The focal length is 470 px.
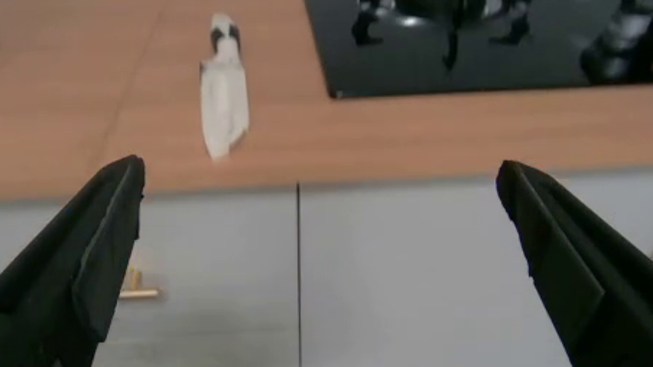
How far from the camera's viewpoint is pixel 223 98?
370 millimetres

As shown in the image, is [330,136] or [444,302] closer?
[330,136]

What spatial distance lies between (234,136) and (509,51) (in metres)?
0.28

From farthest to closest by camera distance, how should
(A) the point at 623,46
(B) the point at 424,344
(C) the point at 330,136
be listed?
(B) the point at 424,344, (A) the point at 623,46, (C) the point at 330,136

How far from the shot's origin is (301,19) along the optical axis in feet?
1.66

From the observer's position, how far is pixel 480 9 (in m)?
0.53

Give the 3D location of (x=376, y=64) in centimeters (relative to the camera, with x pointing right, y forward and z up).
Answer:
(4.5, 43.8, 11.0)

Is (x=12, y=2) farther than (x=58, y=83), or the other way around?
(x=12, y=2)

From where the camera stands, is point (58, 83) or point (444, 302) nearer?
point (58, 83)

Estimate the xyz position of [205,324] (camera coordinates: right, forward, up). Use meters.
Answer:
(-0.141, 0.538, -0.165)

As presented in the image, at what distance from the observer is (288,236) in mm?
446

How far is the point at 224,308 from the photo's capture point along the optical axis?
519mm

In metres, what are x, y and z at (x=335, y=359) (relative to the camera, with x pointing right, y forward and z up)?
(0.012, 0.649, -0.242)

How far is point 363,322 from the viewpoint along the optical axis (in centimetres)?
58.8

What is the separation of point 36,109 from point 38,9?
231 millimetres

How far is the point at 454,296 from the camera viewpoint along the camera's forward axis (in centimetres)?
57.4

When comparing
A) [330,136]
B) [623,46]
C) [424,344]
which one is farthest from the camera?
[424,344]

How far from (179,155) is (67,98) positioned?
0.13 m

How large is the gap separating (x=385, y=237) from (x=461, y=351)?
0.32 metres

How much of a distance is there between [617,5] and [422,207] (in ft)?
1.14

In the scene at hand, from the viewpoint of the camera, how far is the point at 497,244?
50.7 centimetres

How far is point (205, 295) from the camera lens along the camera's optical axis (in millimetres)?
495

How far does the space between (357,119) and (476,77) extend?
0.417ft
